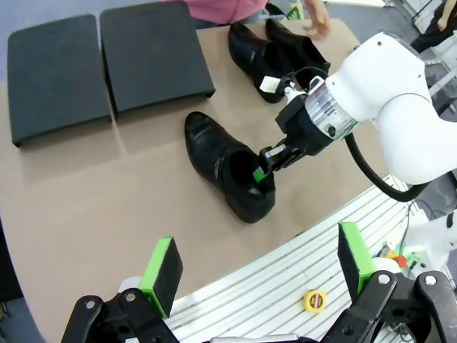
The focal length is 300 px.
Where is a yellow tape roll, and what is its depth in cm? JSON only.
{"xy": [315, 302], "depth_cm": 67.4}
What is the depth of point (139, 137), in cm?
58.7
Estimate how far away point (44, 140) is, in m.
0.506
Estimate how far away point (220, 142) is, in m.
0.556
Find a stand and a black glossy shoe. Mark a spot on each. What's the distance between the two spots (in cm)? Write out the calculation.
Stand: pixel (108, 60), depth ≈ 53.4 cm
Black glossy shoe: pixel (224, 165), depth ≈ 52.1 cm
Gap across the image ≈ 32.4 cm
Depth gap = 53.4 − 52.1 = 1.3 cm
Straight-line distance = √(gap across the image² + depth gap²) = √(32.4² + 1.3²) = 32.4 cm
